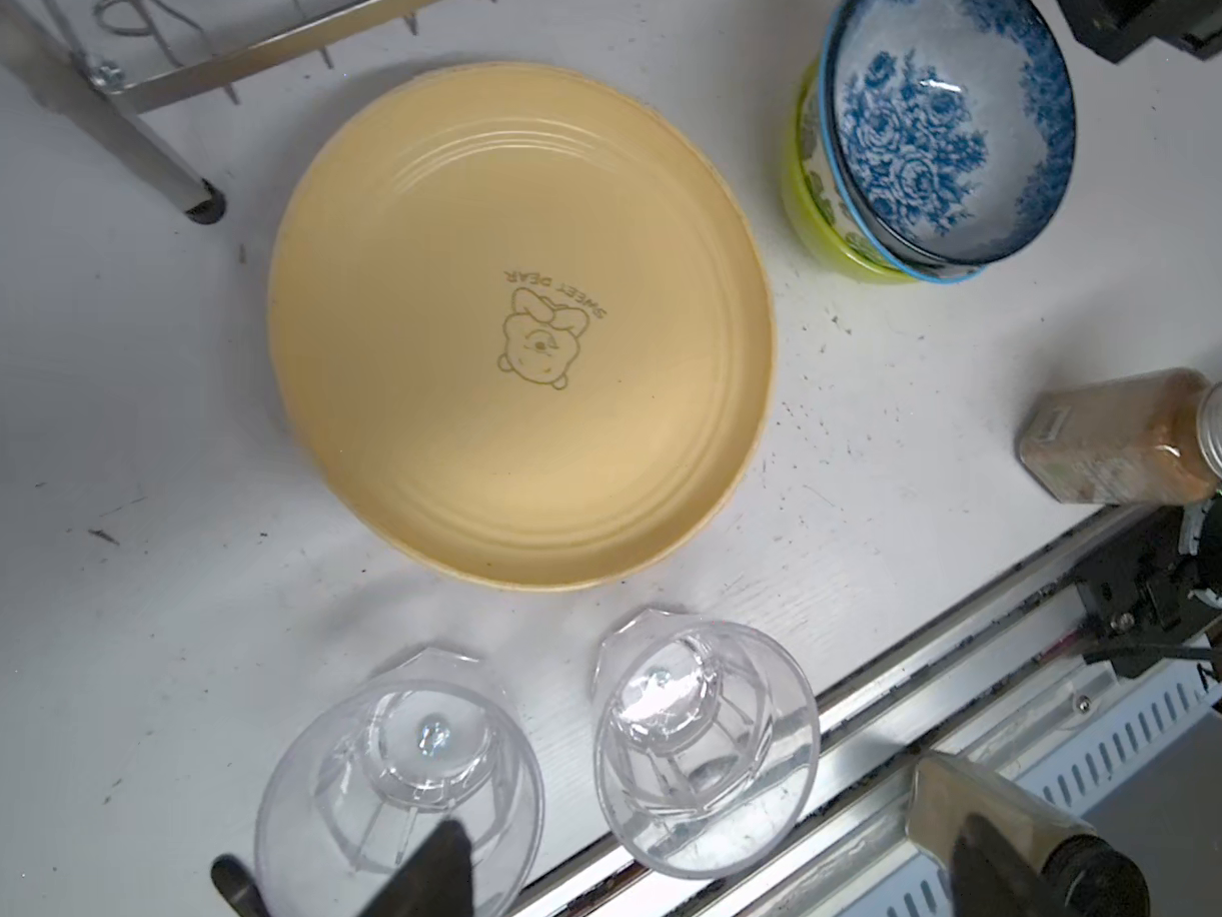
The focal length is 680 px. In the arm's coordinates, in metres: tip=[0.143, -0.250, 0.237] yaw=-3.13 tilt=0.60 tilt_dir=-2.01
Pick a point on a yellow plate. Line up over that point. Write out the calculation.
Yellow plate: pixel (522, 301)
Spot straight below the gripper: (559, 613)
Gap right in the image ≈ -0.020 m
Gap up in the image ≈ 0.128 m
Image right, in the arm's axes = (cos(yaw), sin(yaw)) = (cos(-3.13), sin(-3.13)) = (-1.000, -0.012)
Image up, in the arm's axes = (-sin(yaw), cos(yaw)) = (0.012, -1.000)
Move = gap right × image right + gap up × image up = -0.020 × (-1.000, -0.012) + 0.128 × (0.012, -1.000) = (0.022, -0.128) m
Target = tip + move = (0.143, -0.250) + (0.022, -0.128) = (0.165, -0.378) m
Distance to move = √(0.022² + (-0.128)²) = 0.130 m
Already lined up (within 0.02 m)? 0.130 ≥ 0.02, so no
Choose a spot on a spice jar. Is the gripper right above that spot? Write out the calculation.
Spice jar: pixel (1149, 438)
Spot straight below the gripper: (559, 613)
Gap right in the image ≈ 0.258 m
Gap up in the image ≈ 0.073 m
Image right, in the arm's axes = (cos(yaw), sin(yaw)) = (cos(-3.13), sin(-3.13)) = (-1.000, -0.012)
Image up, in the arm's axes = (-sin(yaw), cos(yaw)) = (0.012, -1.000)
Move = gap right × image right + gap up × image up = 0.258 × (-1.000, -0.012) + 0.073 × (0.012, -1.000) = (-0.257, -0.076) m
Target = tip + move = (0.143, -0.250) + (-0.257, -0.076) = (-0.114, -0.326) m
Distance to move = √((-0.257)² + (-0.076)²) = 0.268 m
Lined up (within 0.02 m)? 0.268 ≥ 0.02, so no
